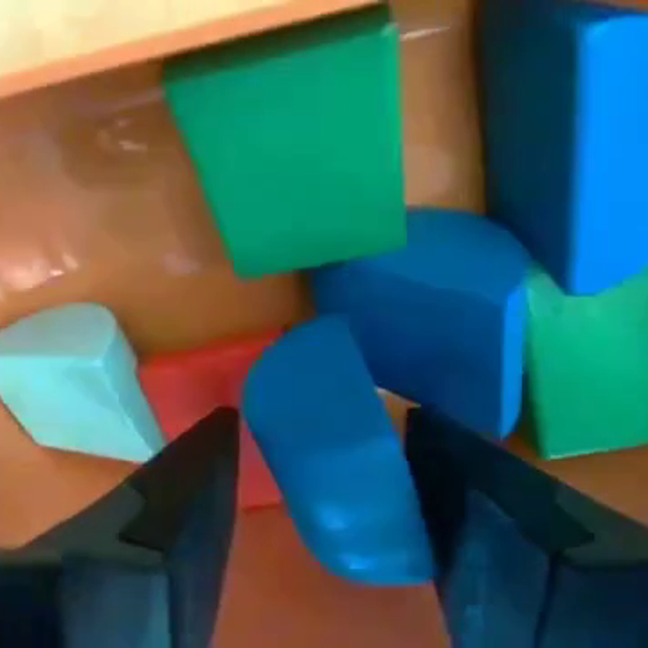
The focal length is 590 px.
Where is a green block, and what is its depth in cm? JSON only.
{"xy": [285, 96], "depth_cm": 7.6}
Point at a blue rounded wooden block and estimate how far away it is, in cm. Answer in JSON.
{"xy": [612, 92], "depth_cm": 7.5}
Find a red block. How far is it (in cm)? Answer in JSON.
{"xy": [193, 380], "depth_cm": 12.4}
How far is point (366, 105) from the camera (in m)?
0.078
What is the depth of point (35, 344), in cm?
12.1
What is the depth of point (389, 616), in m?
0.116
